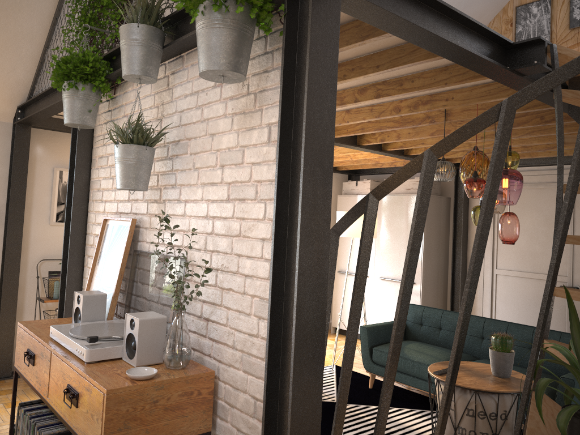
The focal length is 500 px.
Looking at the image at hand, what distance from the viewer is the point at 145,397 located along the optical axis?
5.84 ft

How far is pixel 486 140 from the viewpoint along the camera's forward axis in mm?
4469

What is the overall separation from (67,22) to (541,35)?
5.06 meters

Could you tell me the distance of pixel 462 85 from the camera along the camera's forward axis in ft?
10.6

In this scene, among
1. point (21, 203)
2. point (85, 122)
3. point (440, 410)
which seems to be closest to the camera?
point (440, 410)

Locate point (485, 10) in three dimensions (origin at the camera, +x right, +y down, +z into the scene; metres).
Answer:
(2.38, -2.26, 6.10)

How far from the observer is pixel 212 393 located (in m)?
1.96

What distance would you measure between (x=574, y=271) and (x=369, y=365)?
2.48 m

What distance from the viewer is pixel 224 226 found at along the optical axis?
2.05 metres

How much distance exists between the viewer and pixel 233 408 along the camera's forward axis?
6.25ft

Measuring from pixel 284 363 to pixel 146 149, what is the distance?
1.19m

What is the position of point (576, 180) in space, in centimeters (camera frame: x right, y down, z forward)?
(76, -4, 133)

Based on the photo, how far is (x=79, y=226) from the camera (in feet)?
10.7

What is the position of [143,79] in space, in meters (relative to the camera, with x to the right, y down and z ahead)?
(-0.69, -0.55, 2.36)

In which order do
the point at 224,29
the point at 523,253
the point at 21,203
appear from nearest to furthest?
the point at 224,29 → the point at 21,203 → the point at 523,253

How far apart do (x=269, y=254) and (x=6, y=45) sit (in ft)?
11.9

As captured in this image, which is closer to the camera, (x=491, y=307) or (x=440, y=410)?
(x=440, y=410)

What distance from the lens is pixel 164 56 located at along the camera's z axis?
2.50m

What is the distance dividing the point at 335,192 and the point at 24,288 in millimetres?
4381

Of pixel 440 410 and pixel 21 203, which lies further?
pixel 21 203

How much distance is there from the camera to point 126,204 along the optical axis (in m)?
2.82

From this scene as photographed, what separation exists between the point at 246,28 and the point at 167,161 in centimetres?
94

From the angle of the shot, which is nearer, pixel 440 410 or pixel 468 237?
pixel 440 410
